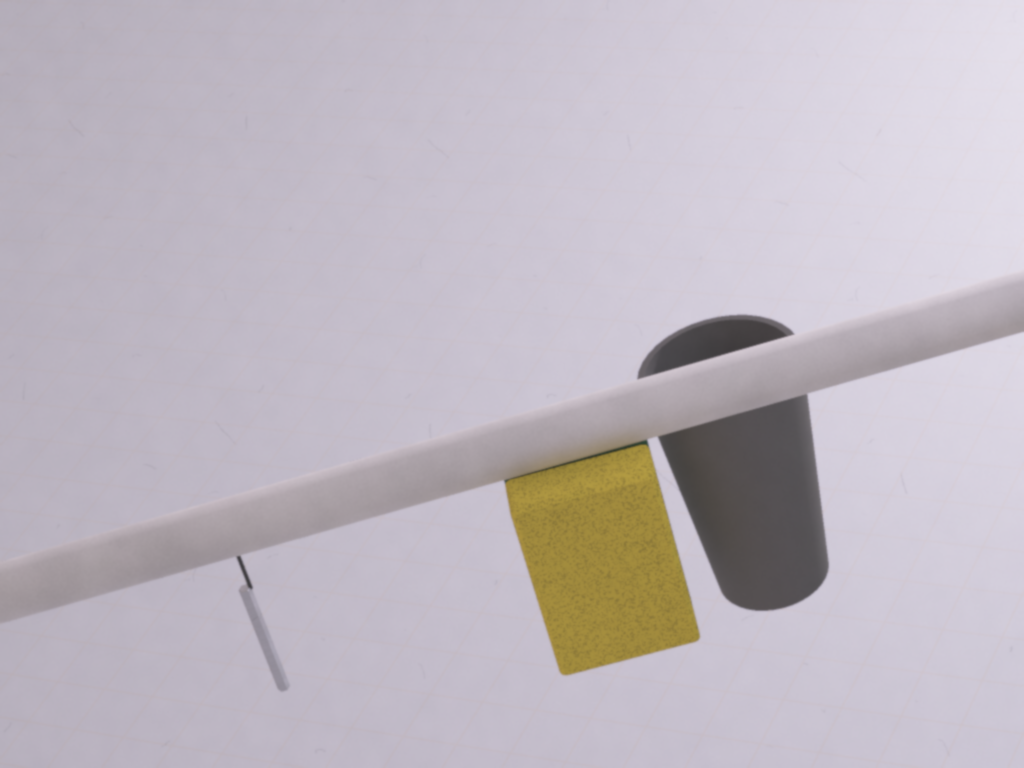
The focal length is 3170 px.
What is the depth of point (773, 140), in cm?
206.7
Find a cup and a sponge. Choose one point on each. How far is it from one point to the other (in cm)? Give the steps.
Cup: pixel (748, 476), depth ≈ 123.2 cm
Sponge: pixel (602, 558), depth ≈ 121.6 cm
Gap across the image ≈ 6.5 cm
Depth gap = 123.2 − 121.6 = 1.6 cm
Straight-line distance = √(gap across the image² + depth gap²) = √(6.5² + 1.6²) = 6.7 cm
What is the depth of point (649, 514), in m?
1.207
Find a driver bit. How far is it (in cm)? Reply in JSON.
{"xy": [264, 638], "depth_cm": 124.8}
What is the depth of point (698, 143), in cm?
208.6
